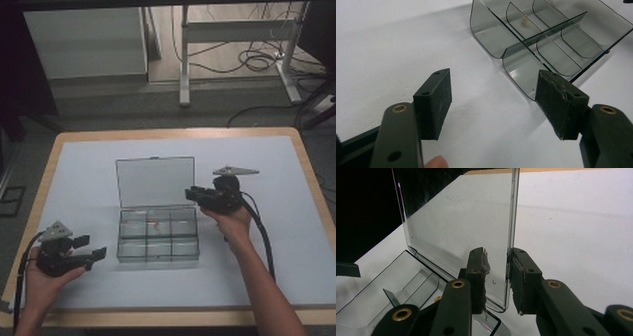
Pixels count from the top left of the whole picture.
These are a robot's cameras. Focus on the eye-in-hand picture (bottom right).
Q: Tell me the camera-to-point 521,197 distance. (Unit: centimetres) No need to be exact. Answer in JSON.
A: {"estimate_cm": 28}
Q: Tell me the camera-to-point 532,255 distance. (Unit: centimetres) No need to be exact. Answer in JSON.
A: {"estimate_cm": 19}
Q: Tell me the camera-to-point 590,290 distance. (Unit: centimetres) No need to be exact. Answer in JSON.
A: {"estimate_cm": 14}
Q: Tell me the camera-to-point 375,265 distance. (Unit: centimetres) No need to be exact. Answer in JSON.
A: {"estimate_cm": 32}
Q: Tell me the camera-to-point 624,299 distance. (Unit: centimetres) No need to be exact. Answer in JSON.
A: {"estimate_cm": 13}
